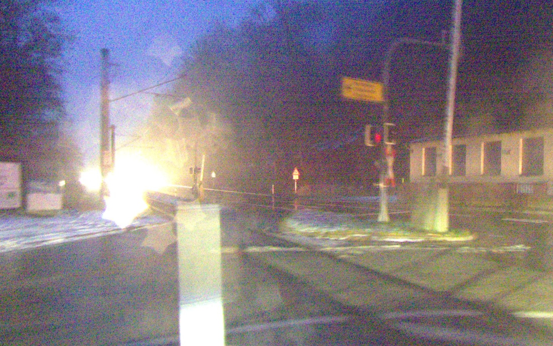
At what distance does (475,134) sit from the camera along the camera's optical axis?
856 inches

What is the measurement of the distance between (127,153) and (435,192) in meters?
14.4

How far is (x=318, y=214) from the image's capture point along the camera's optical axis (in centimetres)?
1390

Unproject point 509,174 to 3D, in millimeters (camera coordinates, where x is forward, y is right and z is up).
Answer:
(19693, 12448, -84)

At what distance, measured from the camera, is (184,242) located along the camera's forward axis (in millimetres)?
9019

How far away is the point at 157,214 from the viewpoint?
645 inches

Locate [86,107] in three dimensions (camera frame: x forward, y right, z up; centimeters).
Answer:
(1785, -847, 279)

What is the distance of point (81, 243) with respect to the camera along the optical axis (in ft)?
29.8

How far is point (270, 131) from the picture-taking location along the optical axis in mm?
52337

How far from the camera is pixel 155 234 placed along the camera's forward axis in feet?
33.6

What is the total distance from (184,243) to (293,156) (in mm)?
38653

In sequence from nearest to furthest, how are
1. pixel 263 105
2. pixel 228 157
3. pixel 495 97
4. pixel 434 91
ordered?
pixel 434 91, pixel 495 97, pixel 263 105, pixel 228 157

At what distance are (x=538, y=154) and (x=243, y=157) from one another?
4724 centimetres

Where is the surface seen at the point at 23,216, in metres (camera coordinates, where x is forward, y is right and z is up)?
(13.52, -8.51, -1.42)

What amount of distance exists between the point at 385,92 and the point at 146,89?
12.4m

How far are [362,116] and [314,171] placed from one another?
107 ft

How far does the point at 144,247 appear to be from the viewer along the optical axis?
851cm

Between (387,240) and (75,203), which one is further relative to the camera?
(75,203)

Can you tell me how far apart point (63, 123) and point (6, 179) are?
48.4m

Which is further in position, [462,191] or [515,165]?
[462,191]

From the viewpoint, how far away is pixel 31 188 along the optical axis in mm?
15538

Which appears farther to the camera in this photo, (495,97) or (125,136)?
(495,97)

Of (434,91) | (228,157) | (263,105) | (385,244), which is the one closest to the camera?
(385,244)
